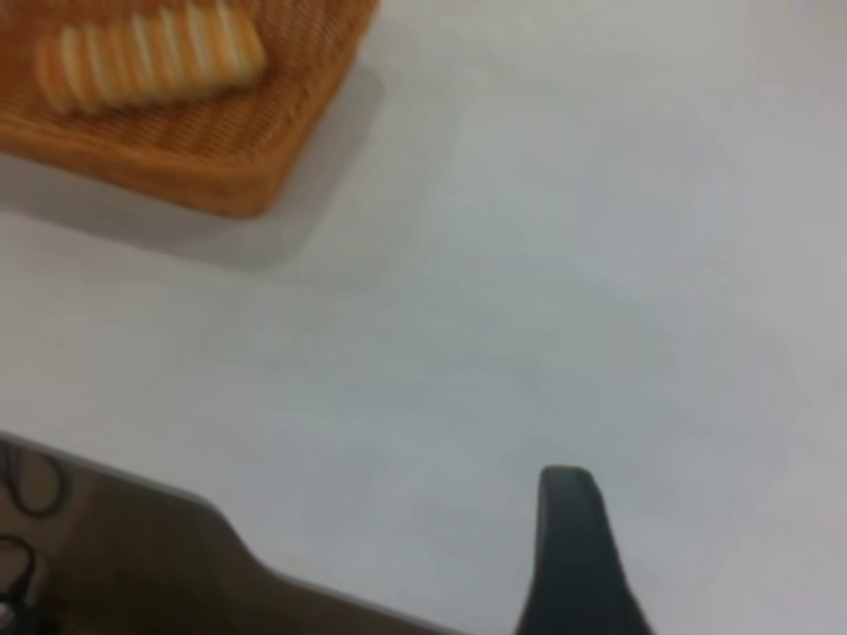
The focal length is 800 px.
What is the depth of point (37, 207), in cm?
52.7
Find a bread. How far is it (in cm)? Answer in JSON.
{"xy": [192, 52], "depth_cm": 53.0}
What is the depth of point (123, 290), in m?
0.50
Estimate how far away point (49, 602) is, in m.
1.24
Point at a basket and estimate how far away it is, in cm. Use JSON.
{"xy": [183, 142], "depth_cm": 54.4}
